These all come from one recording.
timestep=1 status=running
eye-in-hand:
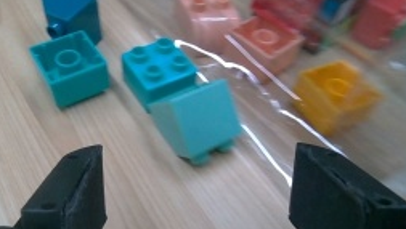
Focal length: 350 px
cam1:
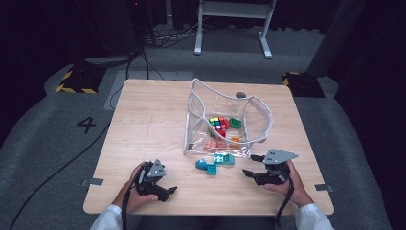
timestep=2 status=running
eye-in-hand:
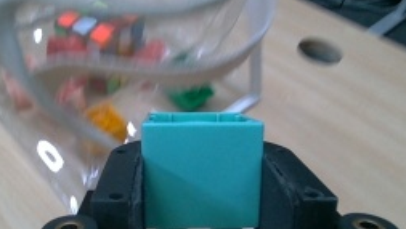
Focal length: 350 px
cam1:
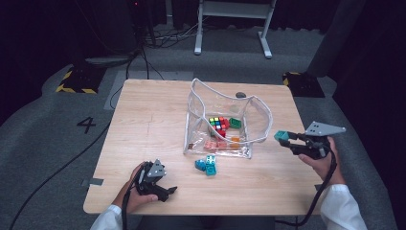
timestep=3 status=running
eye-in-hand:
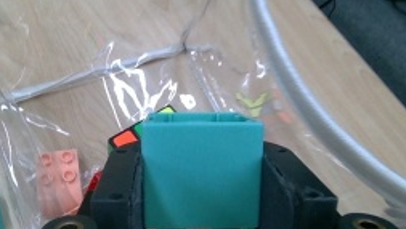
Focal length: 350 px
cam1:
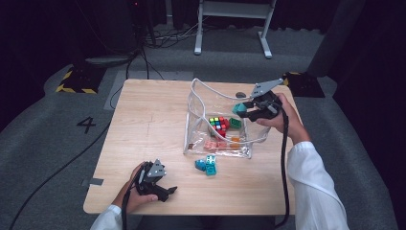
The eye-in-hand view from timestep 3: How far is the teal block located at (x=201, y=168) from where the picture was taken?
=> 8.8 cm
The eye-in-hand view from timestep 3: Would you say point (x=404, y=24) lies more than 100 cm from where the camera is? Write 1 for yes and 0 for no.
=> 1
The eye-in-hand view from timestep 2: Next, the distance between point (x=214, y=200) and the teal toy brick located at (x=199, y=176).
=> 0.7 cm
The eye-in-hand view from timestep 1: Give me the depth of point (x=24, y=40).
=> 21.7 cm
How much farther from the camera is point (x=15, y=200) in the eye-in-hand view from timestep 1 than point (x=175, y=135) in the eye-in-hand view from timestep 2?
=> 6.3 cm
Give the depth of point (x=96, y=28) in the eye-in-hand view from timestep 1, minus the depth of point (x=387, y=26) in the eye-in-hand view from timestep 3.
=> -135.1 cm
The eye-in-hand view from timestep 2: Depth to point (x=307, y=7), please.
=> 48.4 cm
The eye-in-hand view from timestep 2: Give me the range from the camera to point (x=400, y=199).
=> 28.5 cm
